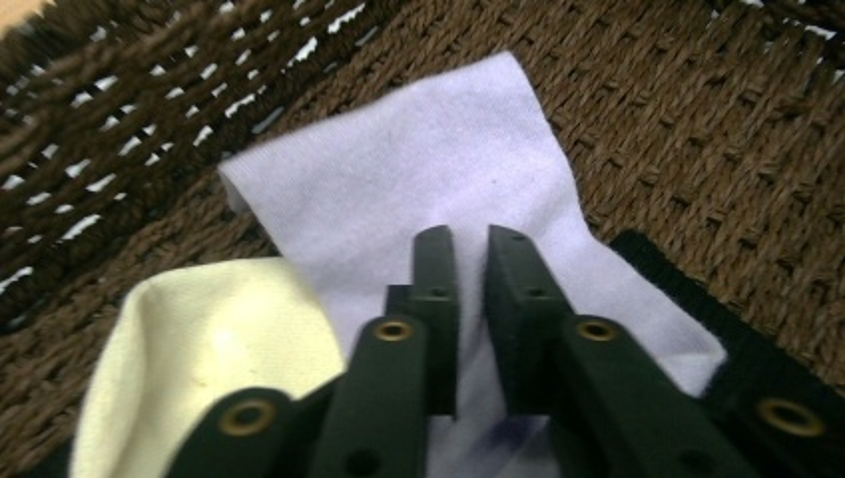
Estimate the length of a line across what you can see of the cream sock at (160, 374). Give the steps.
Real size ~ 6.1 cm
Edges: (79, 421), (306, 291)
Apparent size = sqrt((306 - 79)**2 + (421 - 291)**2) = 262 px
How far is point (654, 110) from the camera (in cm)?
15.3
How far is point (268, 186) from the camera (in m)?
0.095
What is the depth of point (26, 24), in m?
0.098
